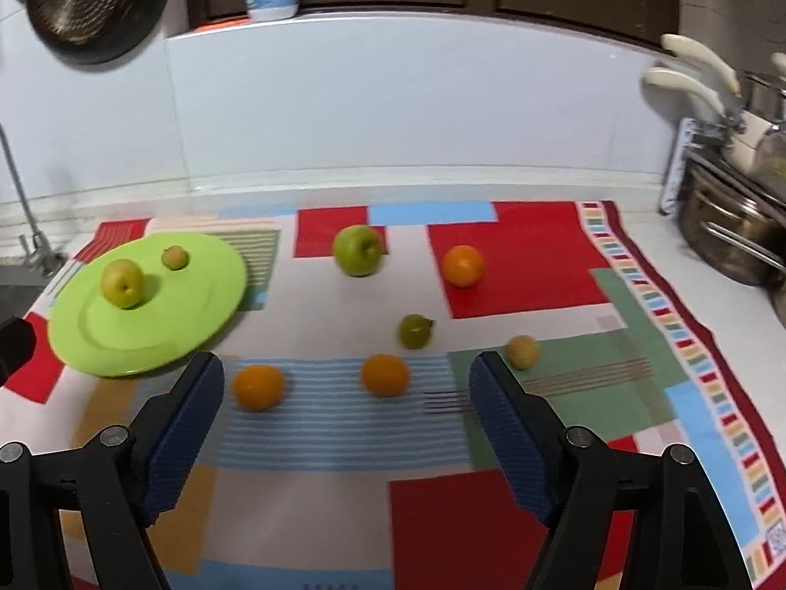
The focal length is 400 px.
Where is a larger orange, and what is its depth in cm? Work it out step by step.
Location: (463, 264)
Edges: (462, 245), (462, 287)
Apparent size = 287 − 245 = 42 px
Physical size ≈ 4.0 cm
Distance = focal length × physical size / apparent size = 400 × 4.0 / 42 = 38.1 cm
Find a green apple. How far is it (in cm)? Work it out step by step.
Location: (357, 249)
Edges: (357, 225), (357, 276)
Apparent size = 276 − 225 = 51 px
Physical size ≈ 5.0 cm
Distance = focal length × physical size / apparent size = 400 × 5.0 / 51 = 39.2 cm
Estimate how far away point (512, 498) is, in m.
0.197
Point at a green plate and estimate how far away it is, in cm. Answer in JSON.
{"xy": [96, 336], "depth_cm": 32.1}
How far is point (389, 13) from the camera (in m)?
0.411
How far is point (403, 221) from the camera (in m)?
0.467
